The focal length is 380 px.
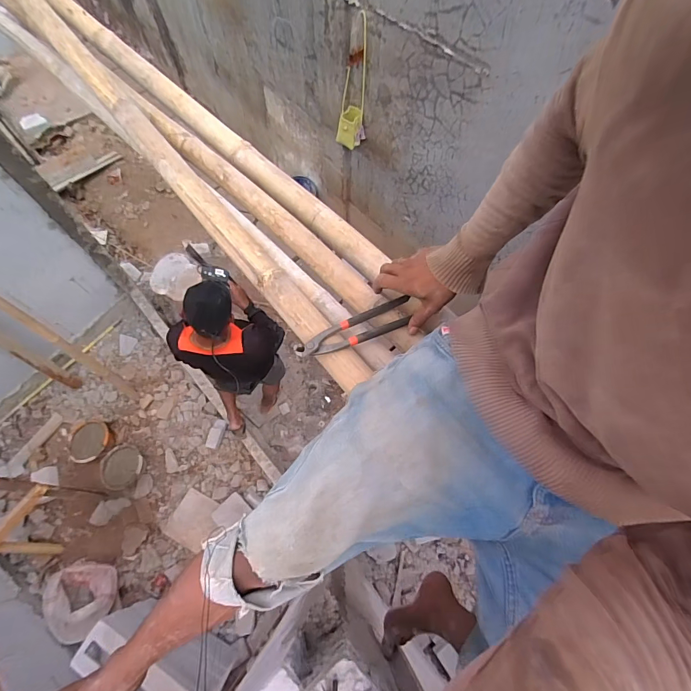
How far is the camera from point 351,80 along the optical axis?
1996mm

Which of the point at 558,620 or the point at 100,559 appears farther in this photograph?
the point at 100,559

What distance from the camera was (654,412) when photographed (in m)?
0.277

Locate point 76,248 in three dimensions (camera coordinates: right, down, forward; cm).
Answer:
(-160.0, -57.7, 228.1)

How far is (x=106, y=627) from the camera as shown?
1.616 metres

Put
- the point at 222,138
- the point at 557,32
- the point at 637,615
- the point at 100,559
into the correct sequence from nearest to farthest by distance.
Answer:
the point at 637,615 → the point at 222,138 → the point at 557,32 → the point at 100,559

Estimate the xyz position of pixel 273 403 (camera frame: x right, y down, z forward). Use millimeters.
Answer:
(-498, 402, 2648)

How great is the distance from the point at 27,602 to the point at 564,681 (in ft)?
8.907

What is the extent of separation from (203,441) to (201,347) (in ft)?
3.705

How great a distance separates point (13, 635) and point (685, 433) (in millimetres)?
2695

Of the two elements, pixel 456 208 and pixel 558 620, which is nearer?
pixel 558 620

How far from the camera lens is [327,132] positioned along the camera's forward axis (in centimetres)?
249.4

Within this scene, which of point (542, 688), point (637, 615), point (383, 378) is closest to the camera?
point (542, 688)

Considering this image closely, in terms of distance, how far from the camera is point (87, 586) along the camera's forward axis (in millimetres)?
2013

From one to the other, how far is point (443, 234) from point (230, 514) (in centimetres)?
206.4

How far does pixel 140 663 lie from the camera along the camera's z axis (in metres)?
0.572

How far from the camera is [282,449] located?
2.585 m

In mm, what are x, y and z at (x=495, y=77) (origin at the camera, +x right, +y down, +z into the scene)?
(590, -1050, 1506)

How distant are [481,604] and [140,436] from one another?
2.421 meters

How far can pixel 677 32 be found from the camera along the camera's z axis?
0.175 m

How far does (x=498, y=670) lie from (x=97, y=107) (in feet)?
3.759

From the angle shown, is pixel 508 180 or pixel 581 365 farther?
pixel 508 180

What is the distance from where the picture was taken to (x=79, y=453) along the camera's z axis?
2226 mm
